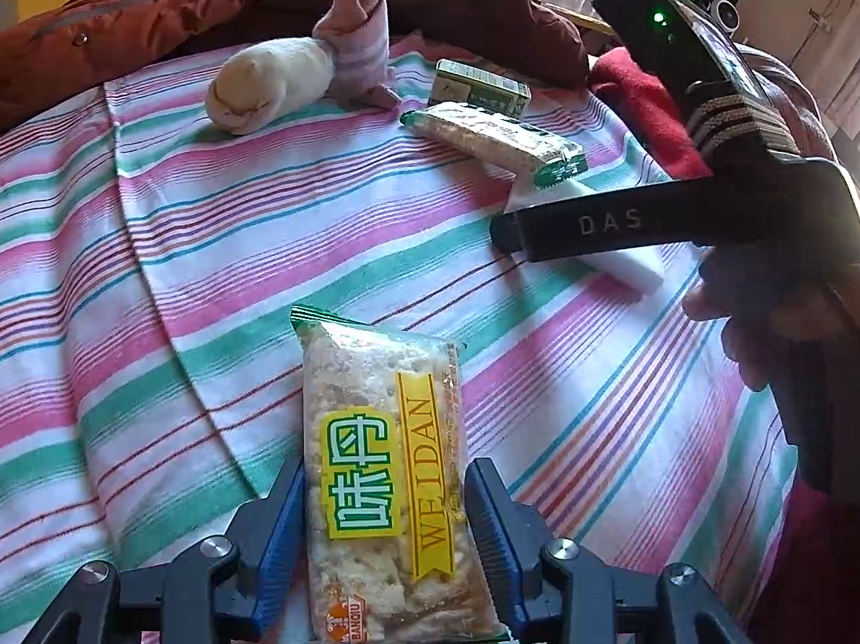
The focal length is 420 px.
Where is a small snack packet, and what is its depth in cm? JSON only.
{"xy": [393, 562], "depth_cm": 9.8}
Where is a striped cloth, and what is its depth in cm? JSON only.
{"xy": [73, 352], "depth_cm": 13.3}
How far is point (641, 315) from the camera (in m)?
0.19
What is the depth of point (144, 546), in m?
0.10
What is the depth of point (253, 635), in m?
0.06
